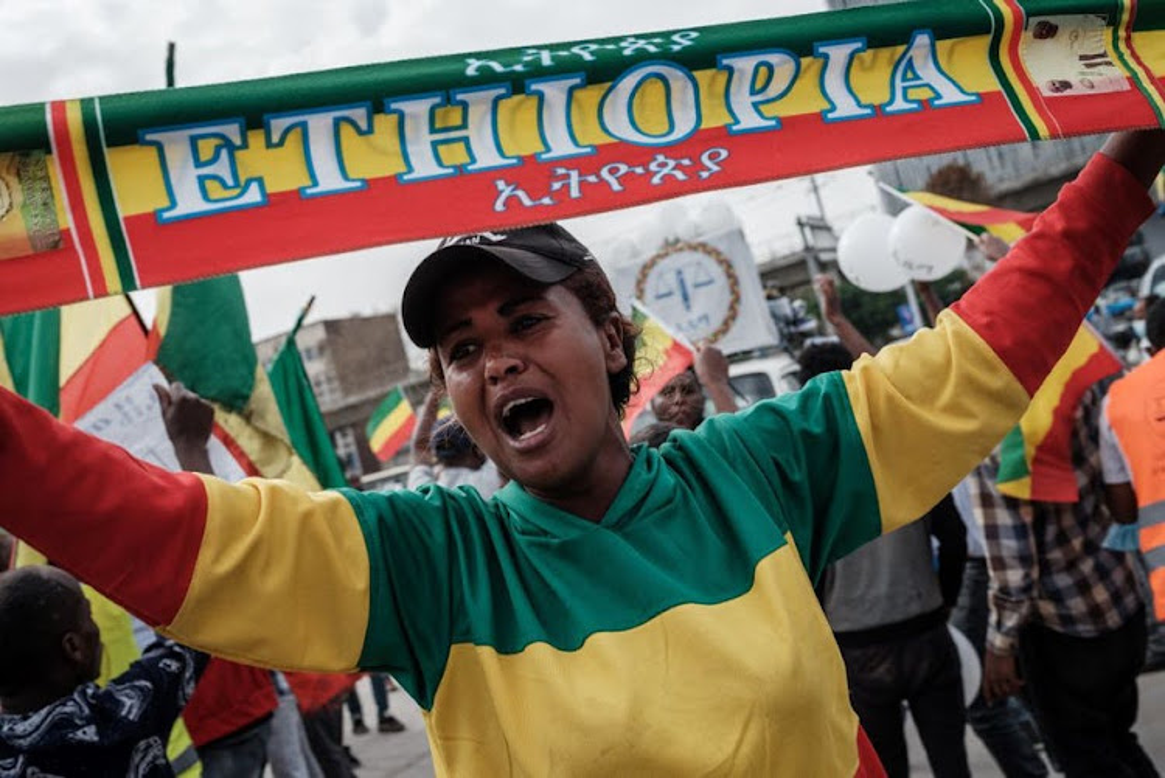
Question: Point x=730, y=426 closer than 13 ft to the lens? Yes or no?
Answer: Yes

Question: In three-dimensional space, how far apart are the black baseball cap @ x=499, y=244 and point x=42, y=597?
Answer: 3.7 ft

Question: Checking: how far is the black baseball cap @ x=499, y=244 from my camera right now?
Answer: 6.0 ft

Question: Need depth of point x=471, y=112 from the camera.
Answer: 5.9 ft

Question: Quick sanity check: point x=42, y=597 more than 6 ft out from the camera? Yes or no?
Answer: Yes

